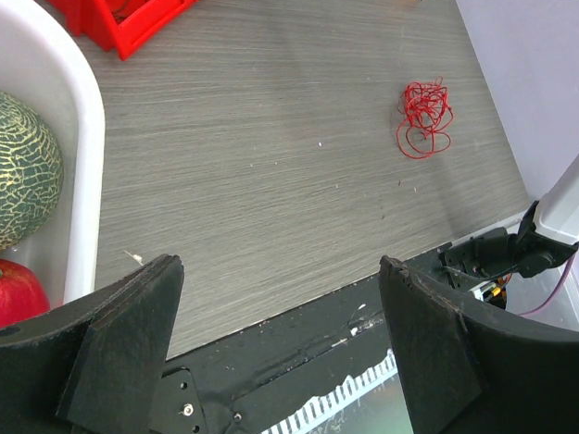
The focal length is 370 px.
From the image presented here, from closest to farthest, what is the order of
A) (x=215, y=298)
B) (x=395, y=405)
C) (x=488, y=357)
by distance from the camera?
(x=488, y=357) → (x=215, y=298) → (x=395, y=405)

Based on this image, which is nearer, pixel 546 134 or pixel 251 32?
pixel 251 32

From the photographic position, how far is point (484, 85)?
781 millimetres

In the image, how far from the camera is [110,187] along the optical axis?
1.133 ft

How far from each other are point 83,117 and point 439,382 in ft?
0.735

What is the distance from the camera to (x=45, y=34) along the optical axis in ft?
0.693

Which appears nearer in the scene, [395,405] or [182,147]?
[182,147]

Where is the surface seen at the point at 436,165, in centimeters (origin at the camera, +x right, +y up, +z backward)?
(25.2, 8.9, -62.2)

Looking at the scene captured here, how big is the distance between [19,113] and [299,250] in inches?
11.74

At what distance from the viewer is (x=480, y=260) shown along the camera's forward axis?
0.588 m

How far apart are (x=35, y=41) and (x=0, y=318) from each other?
17.0 cm

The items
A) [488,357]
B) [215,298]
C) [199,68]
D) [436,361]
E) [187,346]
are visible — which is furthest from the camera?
[199,68]

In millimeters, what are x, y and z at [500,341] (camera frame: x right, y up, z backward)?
(39, -23, -66)

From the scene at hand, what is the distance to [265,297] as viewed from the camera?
0.401m

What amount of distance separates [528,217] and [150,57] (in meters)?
0.545

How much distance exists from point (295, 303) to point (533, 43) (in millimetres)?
743

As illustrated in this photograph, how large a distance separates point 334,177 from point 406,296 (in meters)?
0.389

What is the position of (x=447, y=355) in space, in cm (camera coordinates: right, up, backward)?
(3.8, -3.3, -8.7)

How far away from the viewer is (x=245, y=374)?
0.368 m

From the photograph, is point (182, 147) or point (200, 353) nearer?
point (200, 353)

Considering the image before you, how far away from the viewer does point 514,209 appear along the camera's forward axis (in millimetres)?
725

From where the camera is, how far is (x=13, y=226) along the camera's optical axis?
0.226 meters

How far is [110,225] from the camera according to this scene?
1.107 feet
